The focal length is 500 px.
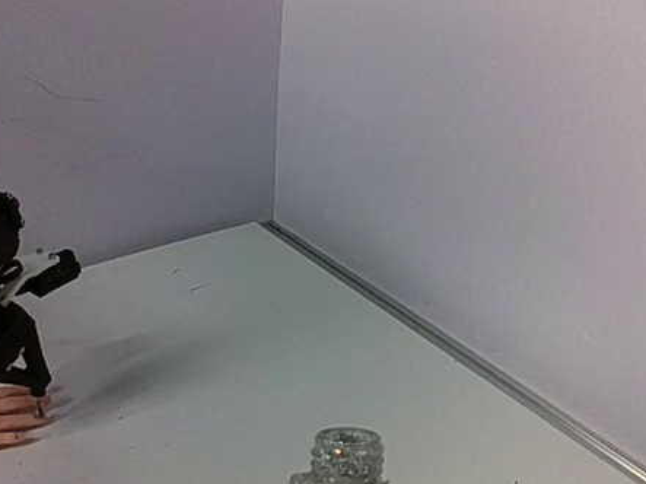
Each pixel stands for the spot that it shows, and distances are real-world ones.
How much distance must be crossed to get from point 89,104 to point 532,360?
693mm

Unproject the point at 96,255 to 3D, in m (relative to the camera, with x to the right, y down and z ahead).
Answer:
(-0.368, 0.018, 0.763)

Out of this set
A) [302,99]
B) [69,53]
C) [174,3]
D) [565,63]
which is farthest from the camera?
[302,99]

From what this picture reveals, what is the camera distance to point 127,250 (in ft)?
2.602

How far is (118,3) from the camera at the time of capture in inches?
24.82

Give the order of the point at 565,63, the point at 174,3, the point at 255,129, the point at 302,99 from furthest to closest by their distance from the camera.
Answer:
1. the point at 255,129
2. the point at 302,99
3. the point at 174,3
4. the point at 565,63

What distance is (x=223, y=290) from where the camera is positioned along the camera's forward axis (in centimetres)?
70.0

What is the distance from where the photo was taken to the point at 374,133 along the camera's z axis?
69.0 cm

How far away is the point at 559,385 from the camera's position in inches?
20.63

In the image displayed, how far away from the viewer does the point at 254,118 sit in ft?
2.797

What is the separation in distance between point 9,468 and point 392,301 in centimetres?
53.3

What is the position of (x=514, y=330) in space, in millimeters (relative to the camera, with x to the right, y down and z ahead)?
(229, 104, 565)

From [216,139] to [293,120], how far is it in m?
0.134

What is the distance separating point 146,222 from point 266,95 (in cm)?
29.7

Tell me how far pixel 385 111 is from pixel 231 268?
325 mm

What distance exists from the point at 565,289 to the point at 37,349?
54.0 cm

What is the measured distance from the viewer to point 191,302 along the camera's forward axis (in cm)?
66.6

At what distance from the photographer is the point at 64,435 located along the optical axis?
0.433 meters

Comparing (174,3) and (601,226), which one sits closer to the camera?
(601,226)

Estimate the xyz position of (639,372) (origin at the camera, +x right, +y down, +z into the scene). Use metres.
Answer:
(0.329, 0.131, 0.439)

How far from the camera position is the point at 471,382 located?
0.551 m

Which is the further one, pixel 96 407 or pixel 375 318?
pixel 375 318

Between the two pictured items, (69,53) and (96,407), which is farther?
(69,53)
